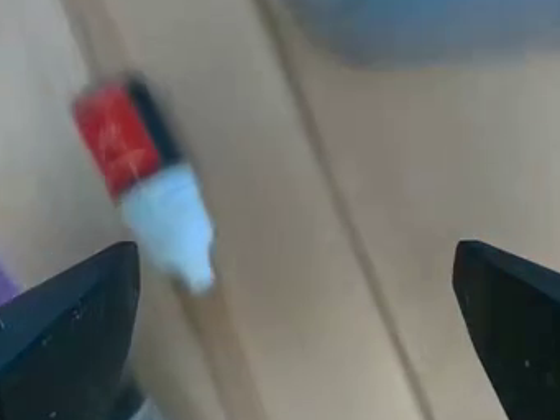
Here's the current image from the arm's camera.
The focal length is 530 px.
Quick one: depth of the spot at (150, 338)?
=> 131 mm
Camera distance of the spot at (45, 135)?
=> 129 mm
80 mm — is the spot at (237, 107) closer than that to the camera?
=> no
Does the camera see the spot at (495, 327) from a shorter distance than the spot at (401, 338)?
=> yes
